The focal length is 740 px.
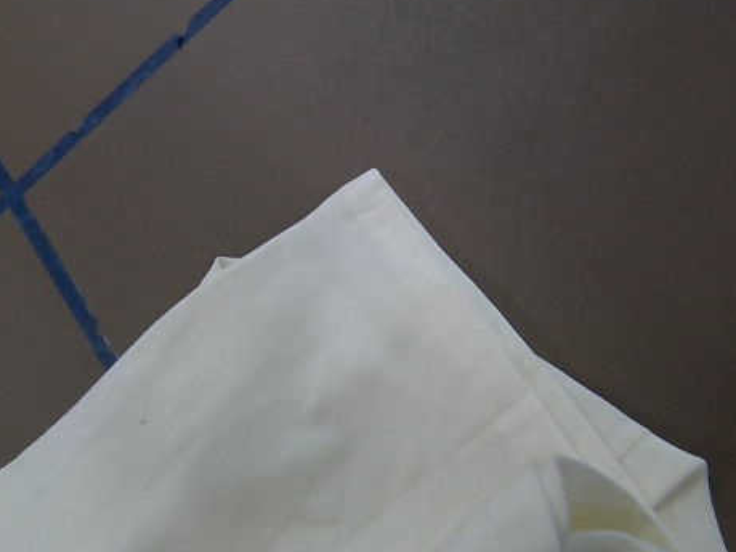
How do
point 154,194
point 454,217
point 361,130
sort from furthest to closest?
1. point 154,194
2. point 361,130
3. point 454,217

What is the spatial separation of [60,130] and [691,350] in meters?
0.337

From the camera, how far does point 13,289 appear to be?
38.8 cm

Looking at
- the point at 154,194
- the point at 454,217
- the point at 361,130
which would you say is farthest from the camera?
the point at 154,194

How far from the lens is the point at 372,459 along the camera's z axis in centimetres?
31.1

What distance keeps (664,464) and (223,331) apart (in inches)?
7.71

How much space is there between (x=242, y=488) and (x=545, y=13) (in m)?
0.254

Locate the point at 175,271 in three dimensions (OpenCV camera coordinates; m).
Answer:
(-0.095, -0.002, 0.362)

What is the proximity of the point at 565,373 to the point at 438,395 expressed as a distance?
2.05 inches

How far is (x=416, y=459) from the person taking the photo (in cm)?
30.6

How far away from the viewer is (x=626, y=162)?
1.037ft

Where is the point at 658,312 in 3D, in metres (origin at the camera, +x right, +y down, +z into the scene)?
(0.115, 0.014, 0.297)

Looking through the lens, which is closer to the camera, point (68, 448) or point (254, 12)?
point (68, 448)

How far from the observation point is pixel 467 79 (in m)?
0.347

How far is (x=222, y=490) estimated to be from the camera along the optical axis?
1.062 ft

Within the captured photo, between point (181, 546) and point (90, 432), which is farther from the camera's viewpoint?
point (90, 432)

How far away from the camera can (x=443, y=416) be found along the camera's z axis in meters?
0.307

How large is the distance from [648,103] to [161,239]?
235 mm

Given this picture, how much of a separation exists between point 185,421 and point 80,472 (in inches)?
2.24

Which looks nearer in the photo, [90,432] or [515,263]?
[515,263]

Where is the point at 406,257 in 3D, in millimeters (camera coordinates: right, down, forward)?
(17, -8, 331)

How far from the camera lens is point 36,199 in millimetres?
400

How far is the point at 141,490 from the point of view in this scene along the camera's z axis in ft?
1.088
